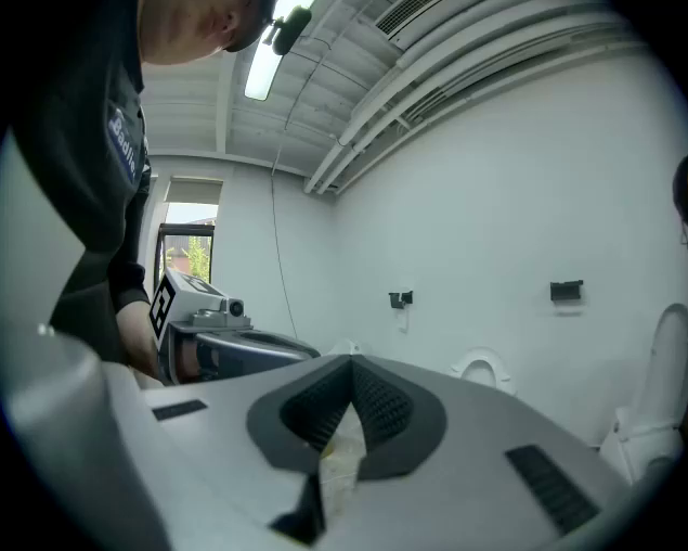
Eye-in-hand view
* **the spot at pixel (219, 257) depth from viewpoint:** 4.8 ft.
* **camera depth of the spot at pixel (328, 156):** 4.8 ft.
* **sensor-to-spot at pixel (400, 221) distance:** 4.5 ft.
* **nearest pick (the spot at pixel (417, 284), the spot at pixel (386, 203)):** The spot at pixel (417, 284).
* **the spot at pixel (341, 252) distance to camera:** 6.9 ft.
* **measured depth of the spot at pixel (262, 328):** 5.2 ft.
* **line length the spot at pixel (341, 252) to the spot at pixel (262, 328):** 4.3 ft.
